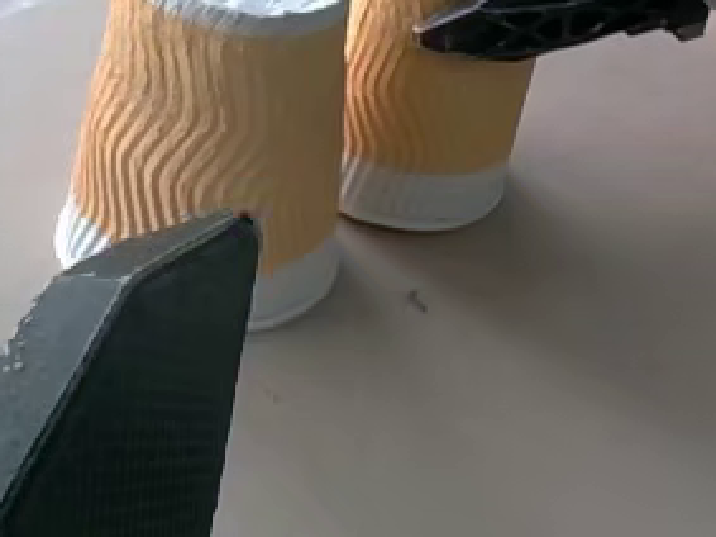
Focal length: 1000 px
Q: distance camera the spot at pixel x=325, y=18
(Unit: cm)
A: It's about 22.4 centimetres away.
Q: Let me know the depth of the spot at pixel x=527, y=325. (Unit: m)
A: Depth: 0.277 metres.
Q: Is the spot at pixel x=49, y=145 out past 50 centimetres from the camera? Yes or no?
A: no
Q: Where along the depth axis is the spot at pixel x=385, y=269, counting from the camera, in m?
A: About 0.285 metres from the camera.
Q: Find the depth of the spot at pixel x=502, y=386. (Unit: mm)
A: It's 257 millimetres away.
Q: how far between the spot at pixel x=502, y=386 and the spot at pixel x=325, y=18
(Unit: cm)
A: 10.3 centimetres or so.
